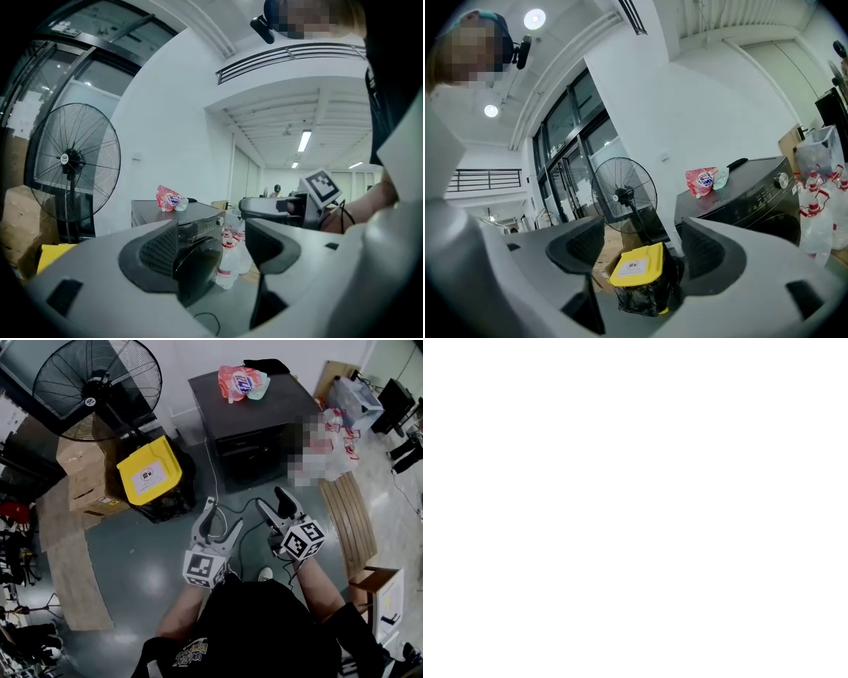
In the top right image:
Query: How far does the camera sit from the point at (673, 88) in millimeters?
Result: 1125 mm
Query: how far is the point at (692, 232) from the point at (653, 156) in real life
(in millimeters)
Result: 1207 mm
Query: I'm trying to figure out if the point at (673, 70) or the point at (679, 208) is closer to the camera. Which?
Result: the point at (679, 208)
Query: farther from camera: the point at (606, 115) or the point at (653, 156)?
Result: the point at (606, 115)
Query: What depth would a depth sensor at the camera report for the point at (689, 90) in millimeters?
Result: 1050 mm
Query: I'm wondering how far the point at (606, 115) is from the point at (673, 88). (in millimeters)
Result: 1316 mm
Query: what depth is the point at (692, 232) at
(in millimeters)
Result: 71 mm
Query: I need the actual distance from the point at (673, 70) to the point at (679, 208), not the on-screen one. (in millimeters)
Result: 1701 mm
